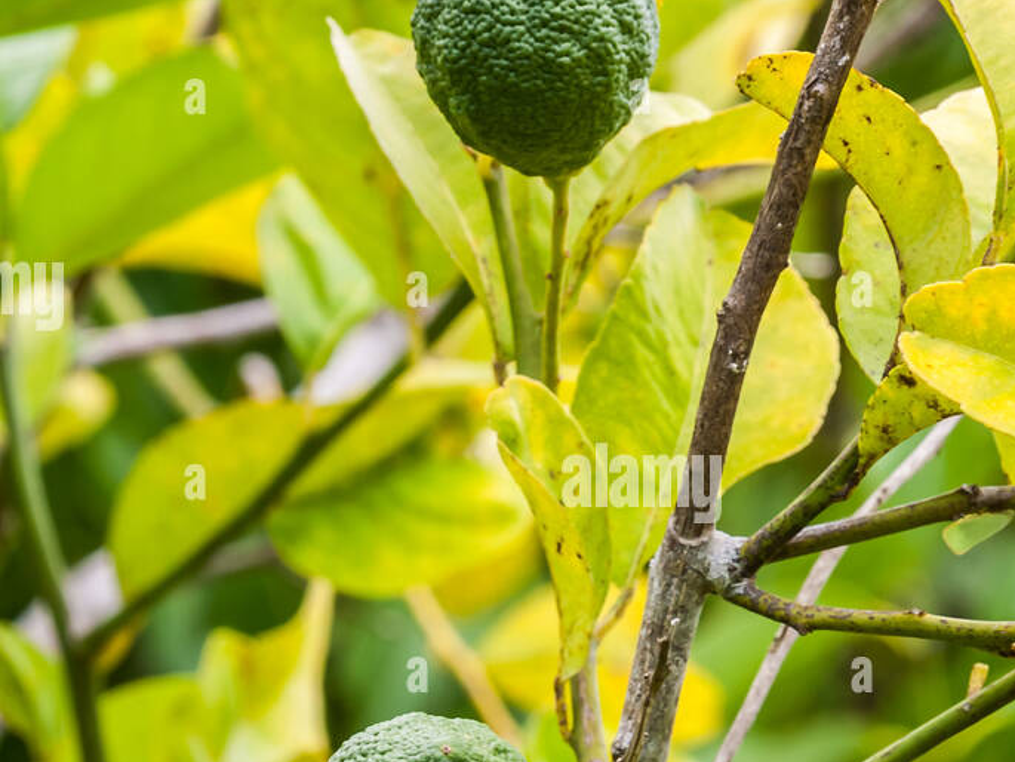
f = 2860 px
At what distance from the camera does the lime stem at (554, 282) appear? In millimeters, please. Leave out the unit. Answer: 512
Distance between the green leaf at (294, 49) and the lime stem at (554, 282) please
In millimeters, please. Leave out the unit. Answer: 154
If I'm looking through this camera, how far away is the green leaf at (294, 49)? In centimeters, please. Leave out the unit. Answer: 64
